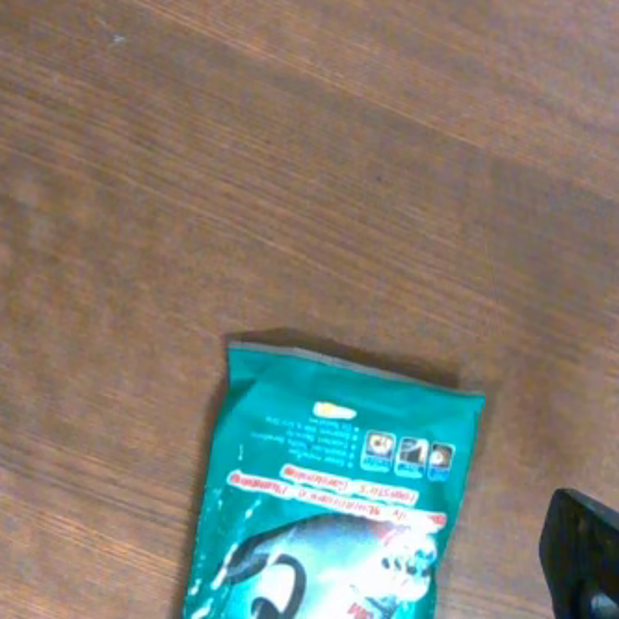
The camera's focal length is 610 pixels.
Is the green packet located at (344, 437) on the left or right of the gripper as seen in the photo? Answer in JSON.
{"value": "right"}
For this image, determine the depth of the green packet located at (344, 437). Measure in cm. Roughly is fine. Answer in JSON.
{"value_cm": 31}
